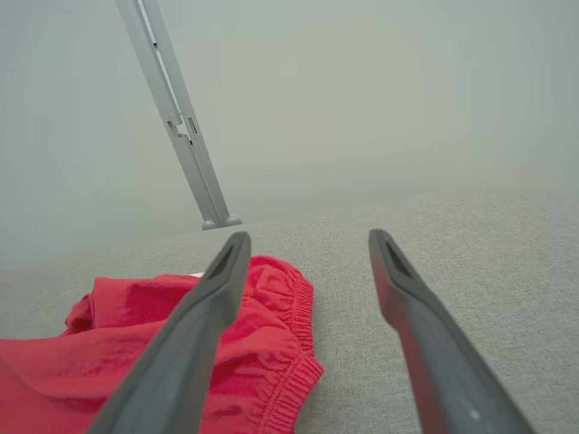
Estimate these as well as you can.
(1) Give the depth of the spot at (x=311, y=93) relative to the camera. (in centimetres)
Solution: 64.3 cm.
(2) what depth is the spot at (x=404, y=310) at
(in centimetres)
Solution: 7.6 cm.
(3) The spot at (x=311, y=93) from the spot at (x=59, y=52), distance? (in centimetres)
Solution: 55.1 cm.
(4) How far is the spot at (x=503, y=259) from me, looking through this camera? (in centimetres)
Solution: 28.8 cm.
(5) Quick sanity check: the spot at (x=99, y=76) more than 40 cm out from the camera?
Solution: Yes.
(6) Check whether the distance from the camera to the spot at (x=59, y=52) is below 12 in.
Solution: No.
